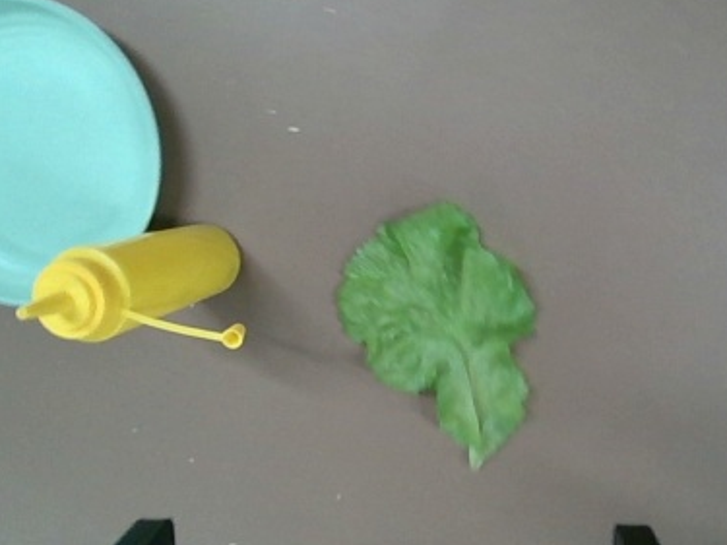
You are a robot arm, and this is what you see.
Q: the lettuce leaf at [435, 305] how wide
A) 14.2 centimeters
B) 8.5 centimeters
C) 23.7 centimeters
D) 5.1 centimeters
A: A
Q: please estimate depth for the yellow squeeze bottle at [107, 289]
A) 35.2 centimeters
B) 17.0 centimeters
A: A
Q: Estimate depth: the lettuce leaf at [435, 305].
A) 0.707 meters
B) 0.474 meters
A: B
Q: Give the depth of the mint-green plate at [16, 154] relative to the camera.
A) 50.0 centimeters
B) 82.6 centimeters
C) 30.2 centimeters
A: A
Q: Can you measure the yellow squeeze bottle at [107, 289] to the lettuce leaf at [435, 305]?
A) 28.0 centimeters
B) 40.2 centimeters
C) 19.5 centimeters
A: C
